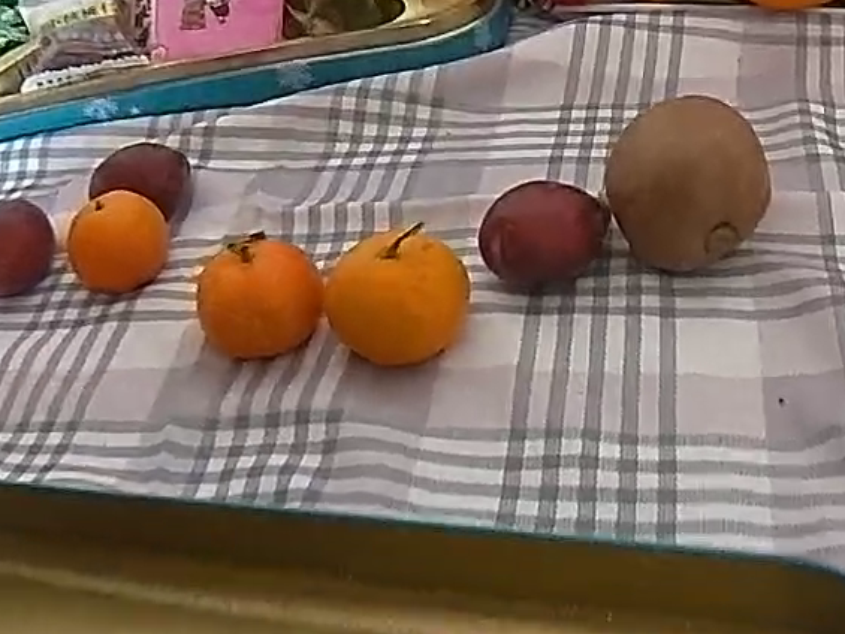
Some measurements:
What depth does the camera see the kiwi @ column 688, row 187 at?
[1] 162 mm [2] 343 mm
[2]
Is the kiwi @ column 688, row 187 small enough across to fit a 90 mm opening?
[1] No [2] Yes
[2]
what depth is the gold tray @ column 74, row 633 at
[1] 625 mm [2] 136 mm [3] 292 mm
[3]
